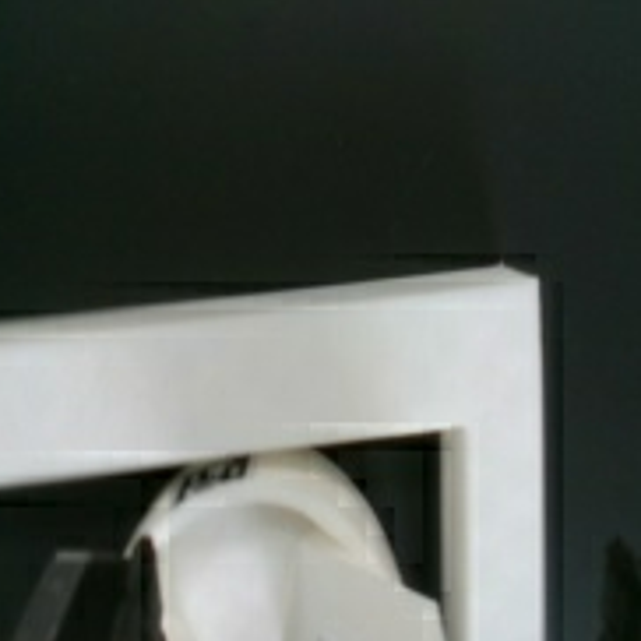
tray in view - no
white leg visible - yes
